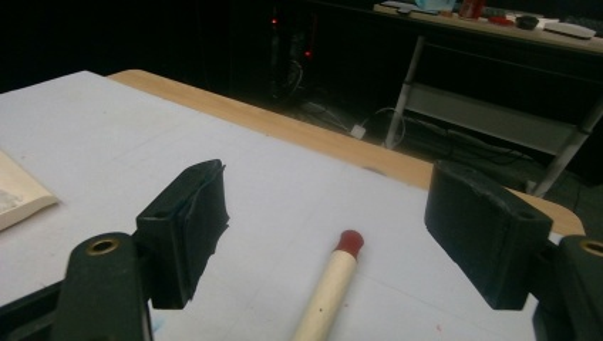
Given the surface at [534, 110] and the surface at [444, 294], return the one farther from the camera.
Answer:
The surface at [534, 110]
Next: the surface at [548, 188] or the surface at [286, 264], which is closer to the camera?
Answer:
The surface at [286, 264]
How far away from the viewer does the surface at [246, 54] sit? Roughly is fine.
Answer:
Around 1.6 meters
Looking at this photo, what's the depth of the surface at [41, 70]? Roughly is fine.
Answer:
Around 1.0 meters
